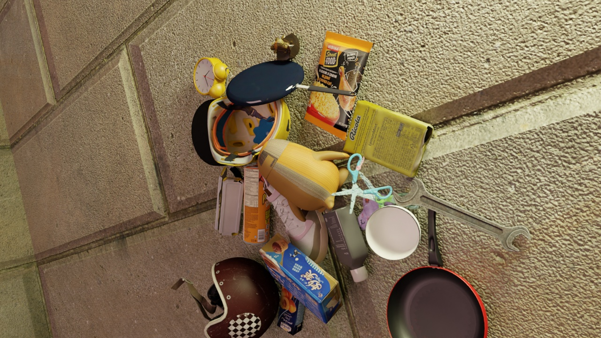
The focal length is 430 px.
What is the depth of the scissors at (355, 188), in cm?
94.2
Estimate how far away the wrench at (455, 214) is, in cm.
86.3
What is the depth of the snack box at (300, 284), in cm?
107.0
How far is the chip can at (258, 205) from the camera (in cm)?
119.0
